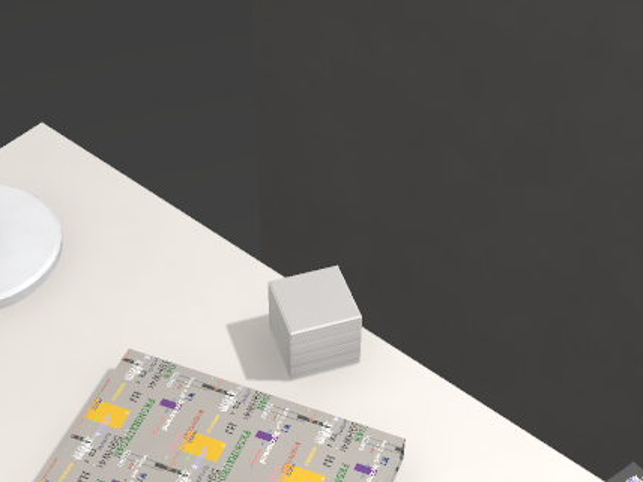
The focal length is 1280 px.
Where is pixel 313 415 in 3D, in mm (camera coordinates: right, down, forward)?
(-6, 123, 903)

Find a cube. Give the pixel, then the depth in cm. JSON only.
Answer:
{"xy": [314, 322], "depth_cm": 92.4}

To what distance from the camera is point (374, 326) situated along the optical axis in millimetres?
1521

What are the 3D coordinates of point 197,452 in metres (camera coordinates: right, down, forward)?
(-0.085, 0.145, 0.880)

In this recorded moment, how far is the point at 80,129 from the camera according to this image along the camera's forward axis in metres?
2.424

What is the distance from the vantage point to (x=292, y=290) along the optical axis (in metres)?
0.946

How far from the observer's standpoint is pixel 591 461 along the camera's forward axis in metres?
1.382

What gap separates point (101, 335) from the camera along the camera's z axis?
0.985 meters

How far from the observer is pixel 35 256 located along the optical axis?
3.356 ft

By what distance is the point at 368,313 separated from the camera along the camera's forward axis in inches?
59.58

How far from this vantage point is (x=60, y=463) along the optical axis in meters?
0.873
